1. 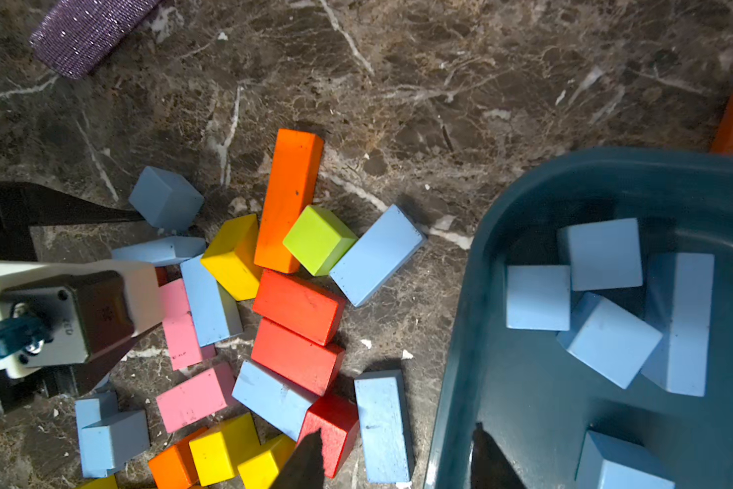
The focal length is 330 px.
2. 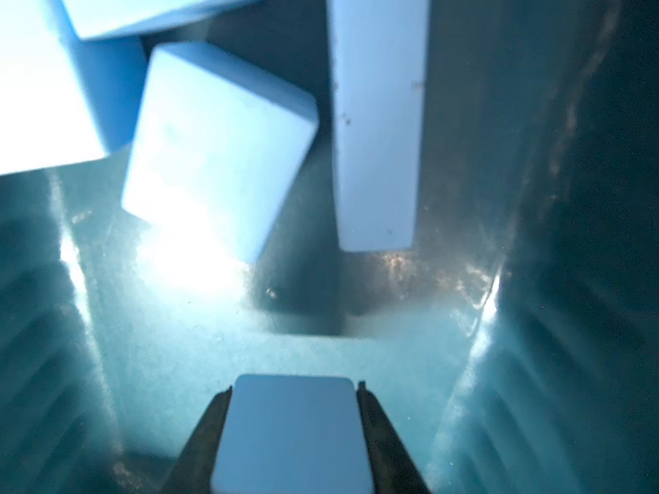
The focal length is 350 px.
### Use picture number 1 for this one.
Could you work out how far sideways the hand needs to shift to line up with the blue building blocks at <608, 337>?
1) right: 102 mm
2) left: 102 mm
1

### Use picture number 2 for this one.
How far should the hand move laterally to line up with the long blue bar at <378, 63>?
Right: 14 mm

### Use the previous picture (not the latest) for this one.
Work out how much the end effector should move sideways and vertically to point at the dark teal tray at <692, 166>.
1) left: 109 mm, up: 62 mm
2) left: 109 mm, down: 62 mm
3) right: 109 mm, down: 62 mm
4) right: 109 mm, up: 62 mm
4

